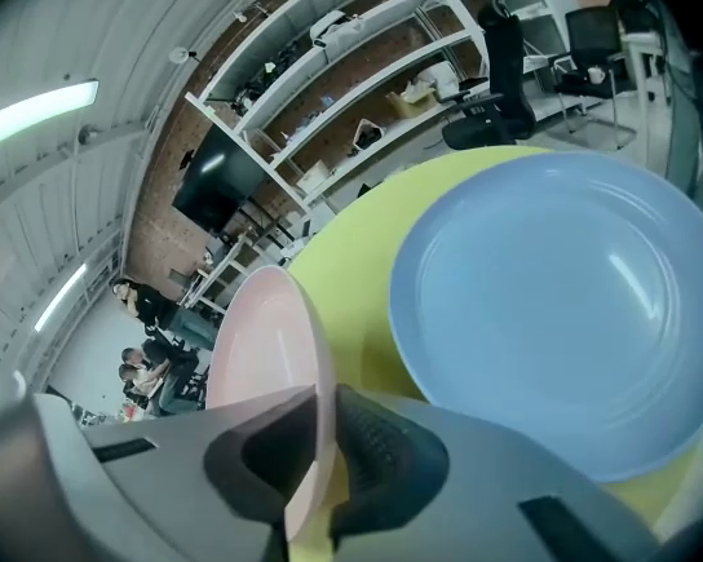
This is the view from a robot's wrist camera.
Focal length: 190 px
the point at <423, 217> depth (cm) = 18.7
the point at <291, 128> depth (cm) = 169.5
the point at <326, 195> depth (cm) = 220.2
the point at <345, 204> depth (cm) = 226.9
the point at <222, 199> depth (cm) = 174.9
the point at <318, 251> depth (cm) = 40.3
